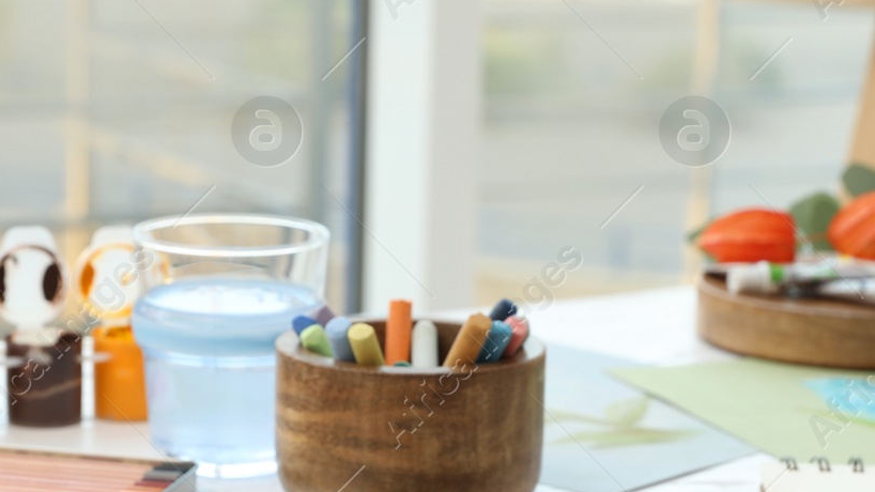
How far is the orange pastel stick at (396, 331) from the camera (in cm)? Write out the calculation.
Edges: (401, 298), (397, 363)
Actual size ≈ 3.6 cm
Size in pixels = √((401 − 397)² + (363 − 298)²) = 65 px
Focal length ≈ 1520 px
Distance = focal length × actual size ÷ size in pixels = 1520 × 3.6 ÷ 65 = 84.2 cm
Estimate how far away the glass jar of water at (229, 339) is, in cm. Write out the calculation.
Edges: (230, 214), (230, 476)
Actual size ≈ 15.7 cm
Size in pixels = 476 − 214 = 262 px
Distance = focal length × actual size ÷ size in pixels = 1520 × 15.7 ÷ 262 = 91.1 cm
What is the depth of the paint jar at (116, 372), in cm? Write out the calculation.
Edges: (116, 326), (122, 420)
Actual size ≈ 6.2 cm
Size in pixels = √((122 − 116)² + (420 − 326)²) = 94 px
Distance = focal length × actual size ÷ size in pixels = 1520 × 6.2 ÷ 94 = 100.3 cm
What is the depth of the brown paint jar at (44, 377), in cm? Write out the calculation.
Edges: (47, 328), (47, 426)
Actual size ≈ 6.2 cm
Size in pixels = 426 − 328 = 98 px
Distance = focal length × actual size ÷ size in pixels = 1520 × 6.2 ÷ 98 = 96.2 cm
